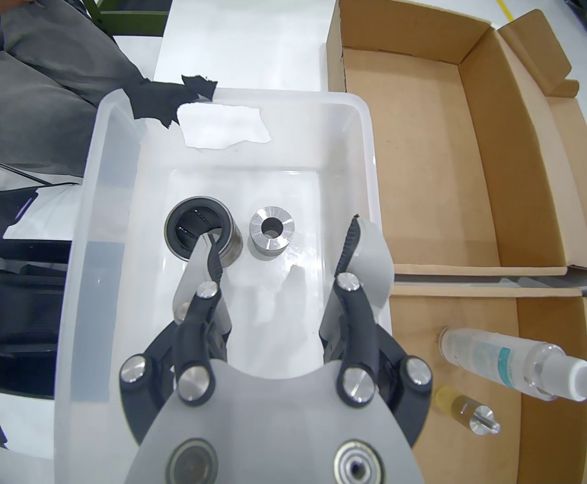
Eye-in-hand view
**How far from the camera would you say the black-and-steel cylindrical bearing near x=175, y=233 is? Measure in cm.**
16.3 centimeters.

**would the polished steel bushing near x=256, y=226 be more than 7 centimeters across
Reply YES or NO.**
NO.

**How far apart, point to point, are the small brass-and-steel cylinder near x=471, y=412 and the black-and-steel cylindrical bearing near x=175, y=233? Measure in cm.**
28.5 centimeters.

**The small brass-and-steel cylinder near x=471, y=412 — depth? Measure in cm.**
16.8 centimeters.

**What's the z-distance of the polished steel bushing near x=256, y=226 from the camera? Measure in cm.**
18.4 centimeters.

